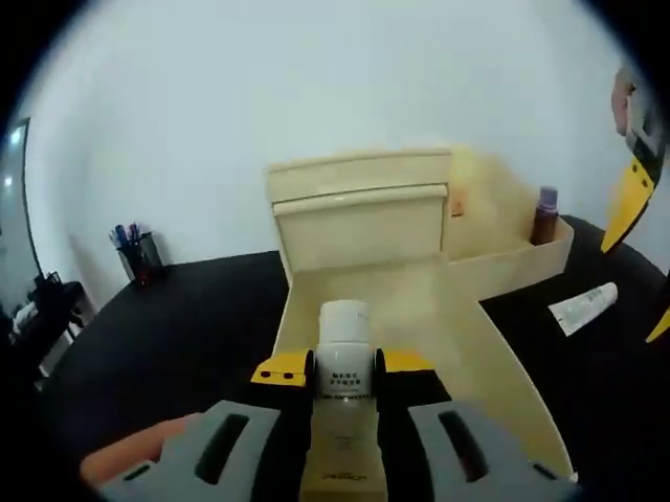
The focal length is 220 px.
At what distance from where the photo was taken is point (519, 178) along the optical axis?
33.9 centimetres

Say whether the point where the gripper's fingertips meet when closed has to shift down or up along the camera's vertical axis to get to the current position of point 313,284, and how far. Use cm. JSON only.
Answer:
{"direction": "up", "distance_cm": 2.3}

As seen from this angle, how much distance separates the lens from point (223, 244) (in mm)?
396

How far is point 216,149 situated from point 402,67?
1.148 feet

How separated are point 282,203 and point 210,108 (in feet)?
1.044

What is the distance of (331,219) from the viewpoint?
158mm

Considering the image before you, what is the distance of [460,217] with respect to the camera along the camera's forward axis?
245 mm

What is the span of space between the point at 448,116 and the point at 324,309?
374 mm

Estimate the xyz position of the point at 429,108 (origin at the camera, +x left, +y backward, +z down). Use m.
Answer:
(-0.152, -0.293, -0.240)

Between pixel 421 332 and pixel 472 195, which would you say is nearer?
pixel 421 332

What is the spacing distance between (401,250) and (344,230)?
48mm

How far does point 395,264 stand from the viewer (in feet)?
0.568

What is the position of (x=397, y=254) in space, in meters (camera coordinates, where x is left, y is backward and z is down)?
(-0.046, -0.171, 0.003)

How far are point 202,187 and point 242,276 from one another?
0.192 meters

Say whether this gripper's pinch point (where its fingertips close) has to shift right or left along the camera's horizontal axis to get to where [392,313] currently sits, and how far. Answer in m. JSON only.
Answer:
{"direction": "right", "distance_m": 0.051}

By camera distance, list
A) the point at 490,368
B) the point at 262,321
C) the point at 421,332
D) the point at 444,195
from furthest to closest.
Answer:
the point at 262,321 → the point at 421,332 → the point at 444,195 → the point at 490,368

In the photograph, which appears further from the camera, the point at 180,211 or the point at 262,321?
the point at 180,211

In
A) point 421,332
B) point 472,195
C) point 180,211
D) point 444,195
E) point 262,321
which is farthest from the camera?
point 180,211

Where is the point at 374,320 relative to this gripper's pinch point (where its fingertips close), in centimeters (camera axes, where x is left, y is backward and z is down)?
(-3.5, -7.1, 1.3)

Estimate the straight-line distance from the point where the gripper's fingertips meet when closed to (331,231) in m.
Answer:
0.075

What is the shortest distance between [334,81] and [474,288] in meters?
0.350

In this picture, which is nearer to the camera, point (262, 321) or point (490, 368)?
point (490, 368)

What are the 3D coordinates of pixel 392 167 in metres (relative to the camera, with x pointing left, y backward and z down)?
(-0.036, -0.142, -0.057)

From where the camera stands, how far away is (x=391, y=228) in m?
0.162

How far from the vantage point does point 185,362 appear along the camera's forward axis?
160 mm

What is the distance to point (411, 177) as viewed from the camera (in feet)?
0.474

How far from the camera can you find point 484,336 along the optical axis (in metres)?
0.103
